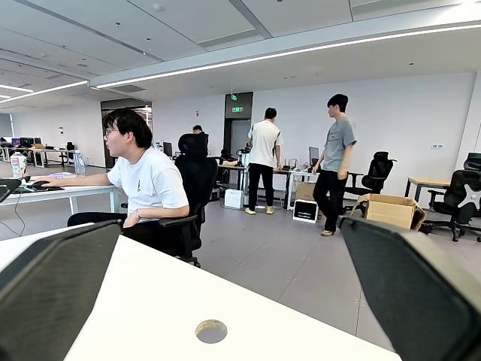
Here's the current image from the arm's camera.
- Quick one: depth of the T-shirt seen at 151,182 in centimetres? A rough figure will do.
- 112 centimeters
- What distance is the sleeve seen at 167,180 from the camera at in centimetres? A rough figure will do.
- 110 centimeters
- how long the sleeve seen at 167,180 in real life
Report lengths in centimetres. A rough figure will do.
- 20 centimeters
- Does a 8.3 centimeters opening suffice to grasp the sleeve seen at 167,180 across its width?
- No
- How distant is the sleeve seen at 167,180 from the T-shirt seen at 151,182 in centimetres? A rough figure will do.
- 9 centimeters
